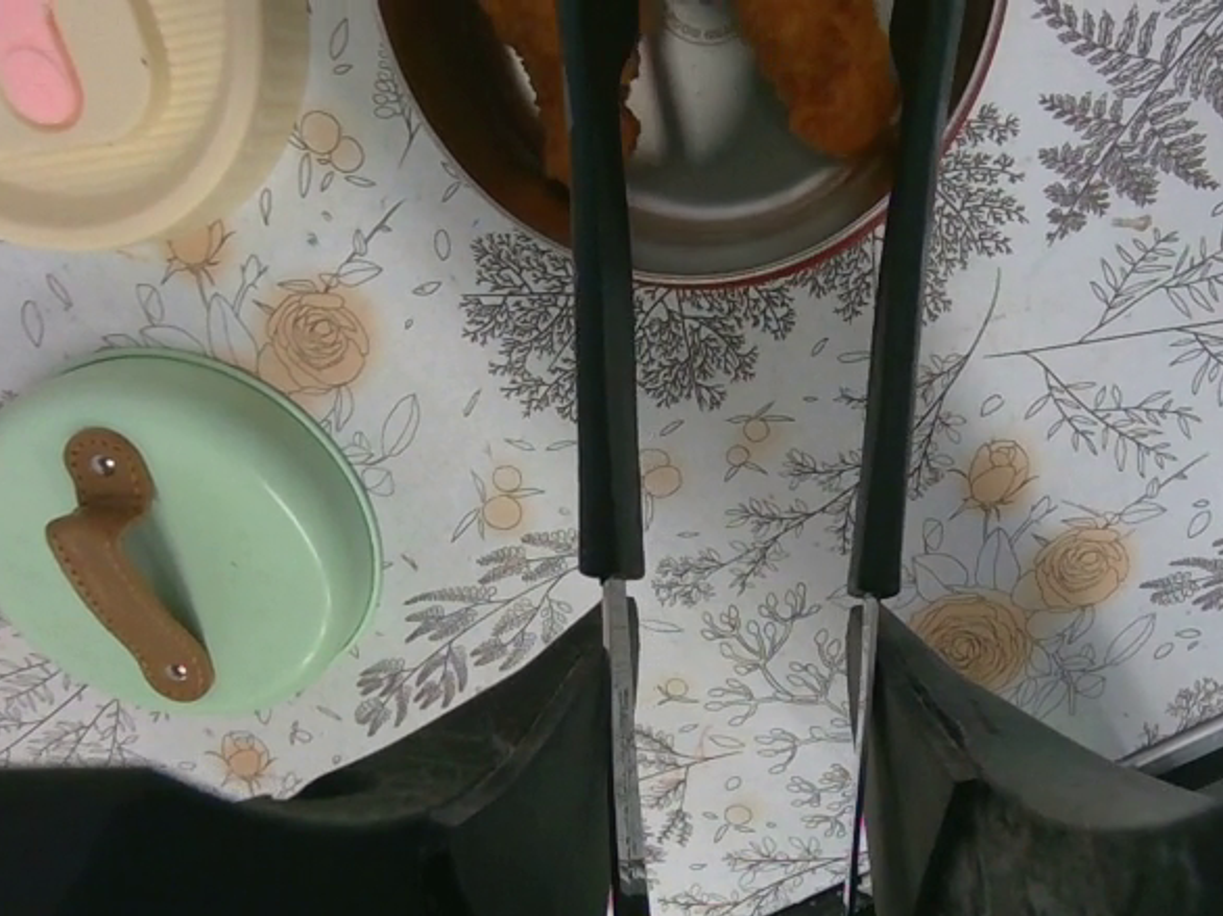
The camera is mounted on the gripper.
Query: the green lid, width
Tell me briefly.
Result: The physical width of the green lid comes out to 10 cm.
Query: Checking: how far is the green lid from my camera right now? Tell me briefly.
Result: From the viewpoint of this photo, the green lid is 24 cm away.
